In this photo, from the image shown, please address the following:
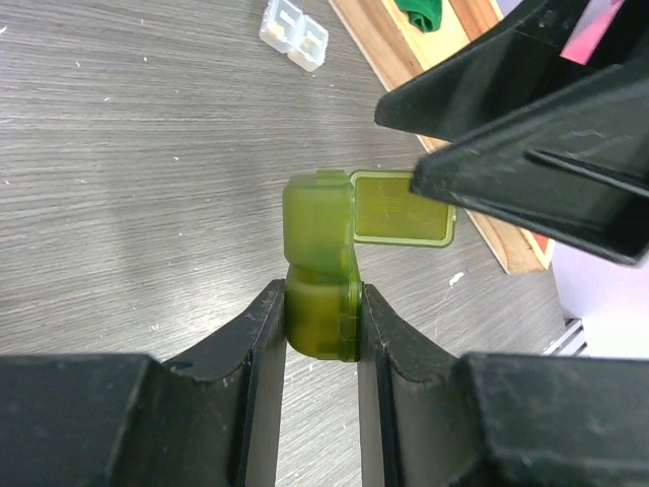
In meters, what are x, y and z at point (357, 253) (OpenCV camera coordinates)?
(0.031, 0.007, 0.370)

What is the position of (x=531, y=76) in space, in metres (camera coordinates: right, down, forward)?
(0.096, -0.078, 0.182)

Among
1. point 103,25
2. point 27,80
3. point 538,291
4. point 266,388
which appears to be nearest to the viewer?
point 266,388

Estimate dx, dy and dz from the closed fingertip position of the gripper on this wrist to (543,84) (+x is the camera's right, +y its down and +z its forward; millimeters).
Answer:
(105, -92, 35)

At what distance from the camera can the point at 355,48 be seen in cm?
40.9

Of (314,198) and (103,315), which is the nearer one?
(314,198)

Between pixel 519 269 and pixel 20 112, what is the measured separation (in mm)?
538

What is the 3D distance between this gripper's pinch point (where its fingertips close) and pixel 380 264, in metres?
0.245

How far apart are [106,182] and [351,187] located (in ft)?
0.639

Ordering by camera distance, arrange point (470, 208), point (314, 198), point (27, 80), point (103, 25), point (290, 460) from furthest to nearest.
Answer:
point (290, 460)
point (103, 25)
point (27, 80)
point (470, 208)
point (314, 198)

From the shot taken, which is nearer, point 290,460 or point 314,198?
point 314,198

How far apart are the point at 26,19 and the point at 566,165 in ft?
0.952

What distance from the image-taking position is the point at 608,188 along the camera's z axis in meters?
0.130

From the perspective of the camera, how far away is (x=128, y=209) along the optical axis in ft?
0.817

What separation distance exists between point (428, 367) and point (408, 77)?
15.56 inches

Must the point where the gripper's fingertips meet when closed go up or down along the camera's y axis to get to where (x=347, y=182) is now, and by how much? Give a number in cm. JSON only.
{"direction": "up", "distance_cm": 3.5}

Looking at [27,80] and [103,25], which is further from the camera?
[103,25]

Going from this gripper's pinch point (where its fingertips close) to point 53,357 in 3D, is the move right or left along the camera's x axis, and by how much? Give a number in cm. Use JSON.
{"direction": "left", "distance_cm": 2.2}

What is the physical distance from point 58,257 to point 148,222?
0.054 metres

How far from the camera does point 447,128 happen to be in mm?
193

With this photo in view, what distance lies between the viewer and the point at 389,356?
0.260ft

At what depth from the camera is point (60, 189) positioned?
22.7 centimetres

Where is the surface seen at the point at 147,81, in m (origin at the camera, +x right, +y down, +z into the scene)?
(-0.120, -0.111, 0.268)

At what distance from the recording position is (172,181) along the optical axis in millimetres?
270

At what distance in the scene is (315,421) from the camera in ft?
1.033

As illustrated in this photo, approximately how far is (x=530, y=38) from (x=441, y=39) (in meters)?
0.390

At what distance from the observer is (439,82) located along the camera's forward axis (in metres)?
0.180
